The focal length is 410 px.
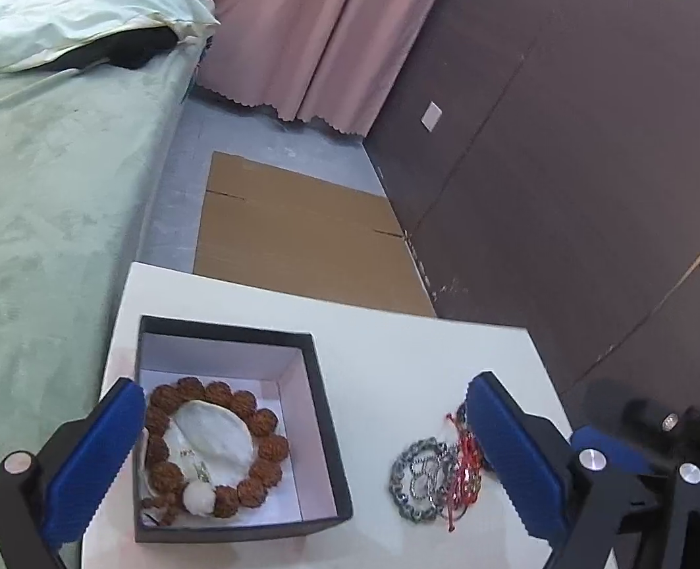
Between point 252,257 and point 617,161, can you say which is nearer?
point 617,161

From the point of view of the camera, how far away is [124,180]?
361mm

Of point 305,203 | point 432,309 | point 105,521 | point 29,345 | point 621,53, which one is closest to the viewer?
point 105,521

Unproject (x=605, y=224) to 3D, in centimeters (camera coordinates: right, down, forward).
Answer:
(53.8, -11.5, 71.6)

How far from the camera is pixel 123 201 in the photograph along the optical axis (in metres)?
0.343

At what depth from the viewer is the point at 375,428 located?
0.962ft

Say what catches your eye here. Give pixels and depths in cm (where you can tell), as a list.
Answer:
- grey chain (412,475)
- white table (373,568): 21.4 cm
- dark wall (603,139): 72.5 cm
- black open box (330,459): 20.4 cm
- brown bead bracelet (270,446)

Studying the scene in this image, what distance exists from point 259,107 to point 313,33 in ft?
1.587

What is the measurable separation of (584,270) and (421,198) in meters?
0.695

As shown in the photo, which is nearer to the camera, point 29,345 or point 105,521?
point 105,521

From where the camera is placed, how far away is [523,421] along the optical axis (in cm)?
8.8

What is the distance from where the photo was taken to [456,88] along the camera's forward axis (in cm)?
122.6

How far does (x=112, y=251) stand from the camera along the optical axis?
300 millimetres

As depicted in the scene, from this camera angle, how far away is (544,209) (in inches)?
34.31

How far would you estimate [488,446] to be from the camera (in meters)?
0.096

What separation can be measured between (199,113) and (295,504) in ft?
5.050

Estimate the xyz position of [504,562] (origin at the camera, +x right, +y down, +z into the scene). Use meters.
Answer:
(0.129, 0.221, 0.248)

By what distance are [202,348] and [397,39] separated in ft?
5.193
